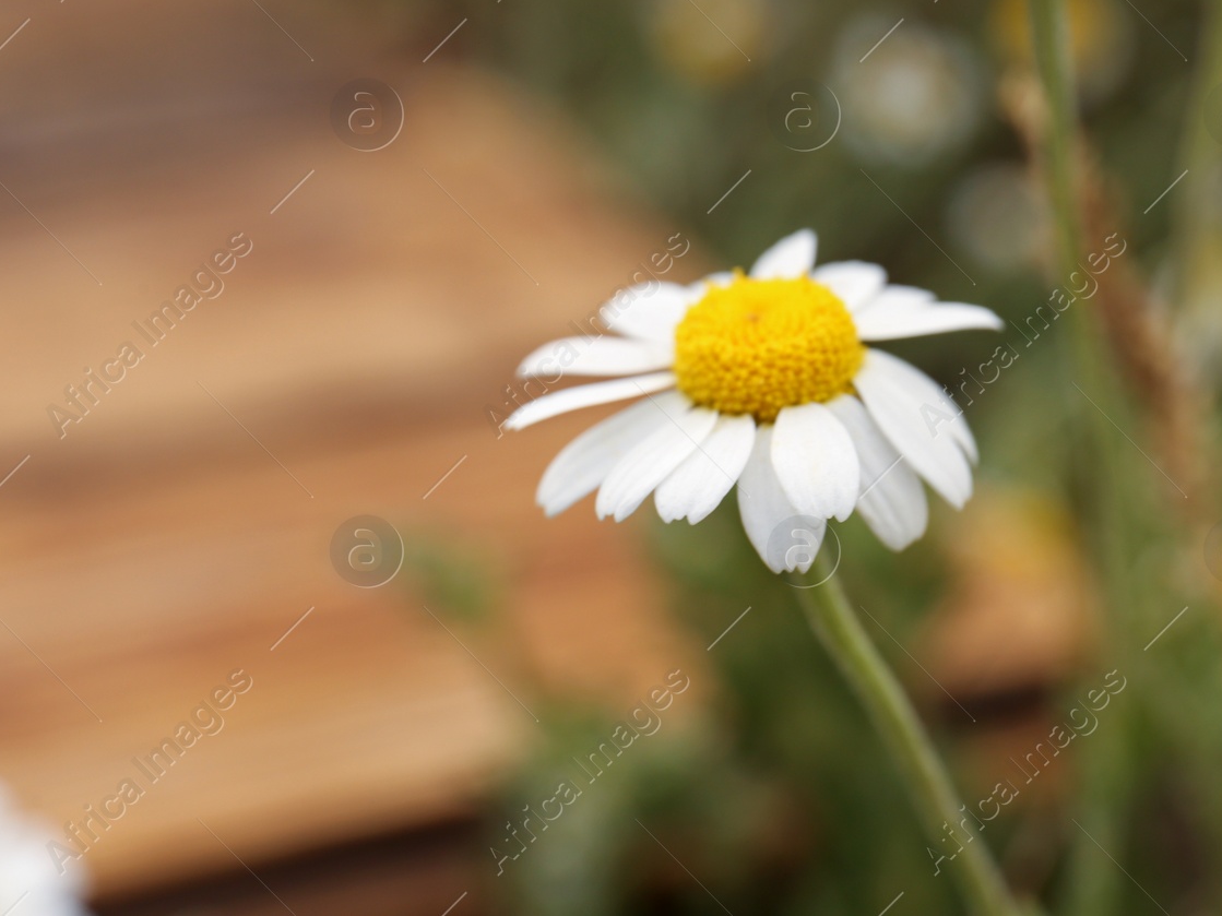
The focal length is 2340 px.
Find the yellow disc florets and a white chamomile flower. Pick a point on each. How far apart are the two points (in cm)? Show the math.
Yellow disc florets: pixel (766, 347), depth ≈ 12.2 cm
White chamomile flower: pixel (762, 405), depth ≈ 12.3 cm
Difference in the image plane ≈ 0.3 cm
Depth difference = 12.3 - 12.2 = 0.1 cm
Distance = √(difference in the image plane² + depth difference²) = √(0.3² + 0.1²) = 0.3 cm
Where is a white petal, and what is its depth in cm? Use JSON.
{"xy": [588, 397], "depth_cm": 12.3}
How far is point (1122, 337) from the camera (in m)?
0.153
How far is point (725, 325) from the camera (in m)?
0.123
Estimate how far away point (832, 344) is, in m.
0.123
